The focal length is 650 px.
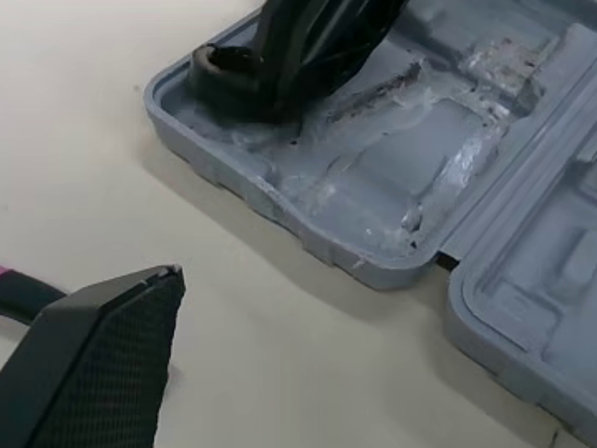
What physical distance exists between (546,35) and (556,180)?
3.89 inches

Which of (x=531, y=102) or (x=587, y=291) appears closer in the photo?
(x=587, y=291)

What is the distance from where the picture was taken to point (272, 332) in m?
0.20

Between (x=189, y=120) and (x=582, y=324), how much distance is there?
15.2 cm

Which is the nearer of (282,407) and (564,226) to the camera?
(282,407)

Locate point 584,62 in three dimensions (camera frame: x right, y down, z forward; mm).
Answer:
(120, -68, 266)

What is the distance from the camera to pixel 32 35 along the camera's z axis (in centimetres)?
28.5

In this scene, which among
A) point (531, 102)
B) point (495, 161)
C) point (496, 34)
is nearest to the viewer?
point (495, 161)

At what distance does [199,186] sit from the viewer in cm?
23.7

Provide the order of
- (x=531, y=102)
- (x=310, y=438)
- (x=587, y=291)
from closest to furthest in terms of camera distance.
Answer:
(x=310, y=438)
(x=587, y=291)
(x=531, y=102)

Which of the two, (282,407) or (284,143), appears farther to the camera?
(284,143)

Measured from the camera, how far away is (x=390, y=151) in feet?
0.79

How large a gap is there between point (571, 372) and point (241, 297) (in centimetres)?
10.4

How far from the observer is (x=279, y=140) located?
9.34 inches

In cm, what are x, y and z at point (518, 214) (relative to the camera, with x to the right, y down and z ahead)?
(7.4, -0.3, 21.3)

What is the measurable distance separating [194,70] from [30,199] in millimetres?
72

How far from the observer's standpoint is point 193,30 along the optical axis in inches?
11.52

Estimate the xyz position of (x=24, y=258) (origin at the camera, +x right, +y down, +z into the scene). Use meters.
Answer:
(-0.088, 0.011, 0.217)

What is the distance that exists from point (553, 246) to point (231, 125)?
4.75 inches

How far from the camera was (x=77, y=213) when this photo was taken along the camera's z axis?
228 mm

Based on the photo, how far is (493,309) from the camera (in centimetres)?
18.8

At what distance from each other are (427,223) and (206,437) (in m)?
0.10

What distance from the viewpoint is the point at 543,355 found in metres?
0.19
